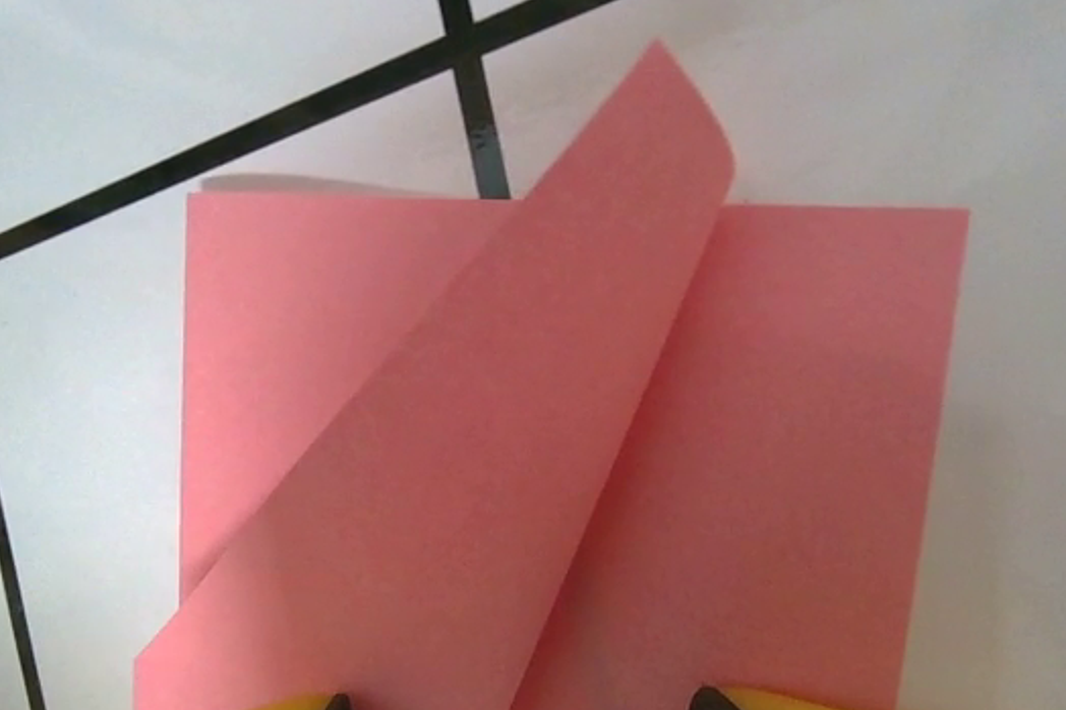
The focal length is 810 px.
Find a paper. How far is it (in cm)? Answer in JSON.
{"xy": [578, 448], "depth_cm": 8.7}
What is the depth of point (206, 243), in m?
0.105
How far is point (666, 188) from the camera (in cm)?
8.1
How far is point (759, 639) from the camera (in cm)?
8.6
